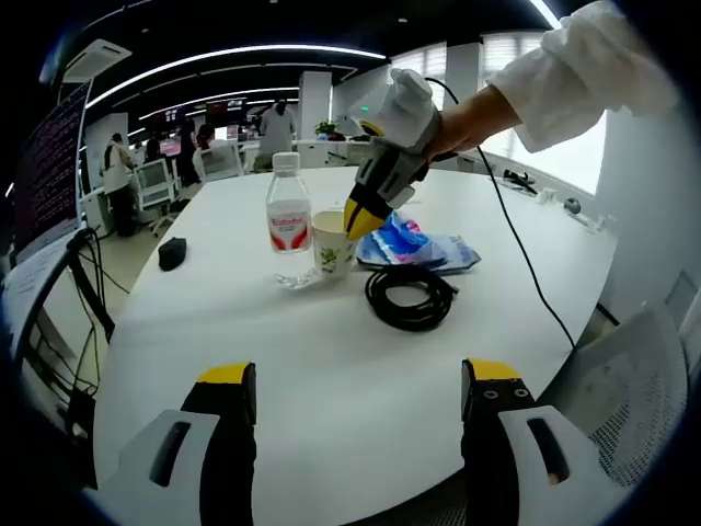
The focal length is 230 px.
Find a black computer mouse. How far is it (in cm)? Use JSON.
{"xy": [171, 252], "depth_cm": 32.0}
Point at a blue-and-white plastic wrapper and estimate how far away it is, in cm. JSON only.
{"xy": [400, 243], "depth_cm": 38.7}
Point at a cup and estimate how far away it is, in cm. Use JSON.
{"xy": [334, 252], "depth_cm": 30.5}
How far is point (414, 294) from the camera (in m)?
0.32
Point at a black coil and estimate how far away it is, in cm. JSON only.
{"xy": [422, 317], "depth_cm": 26.9}
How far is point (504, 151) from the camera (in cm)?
211.4
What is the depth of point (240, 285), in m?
0.31
